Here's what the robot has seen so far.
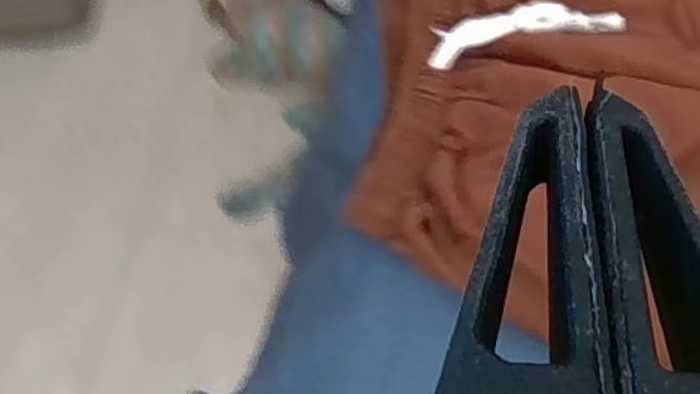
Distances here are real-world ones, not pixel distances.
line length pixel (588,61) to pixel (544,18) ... 0.043 m
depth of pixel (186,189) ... 1.233 m
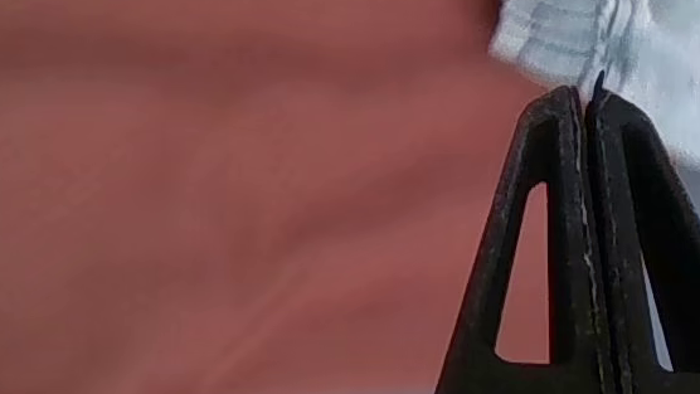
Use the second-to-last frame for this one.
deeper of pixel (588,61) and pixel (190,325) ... pixel (190,325)
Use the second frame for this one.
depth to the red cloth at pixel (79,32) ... 0.263 m
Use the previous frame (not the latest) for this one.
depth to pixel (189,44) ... 1.334 m
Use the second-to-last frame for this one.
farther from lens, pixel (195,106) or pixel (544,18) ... pixel (195,106)
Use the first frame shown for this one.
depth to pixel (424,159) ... 0.530 m
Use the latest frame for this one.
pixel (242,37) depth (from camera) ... 0.283 m
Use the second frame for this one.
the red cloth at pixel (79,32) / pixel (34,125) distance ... 0.031 m
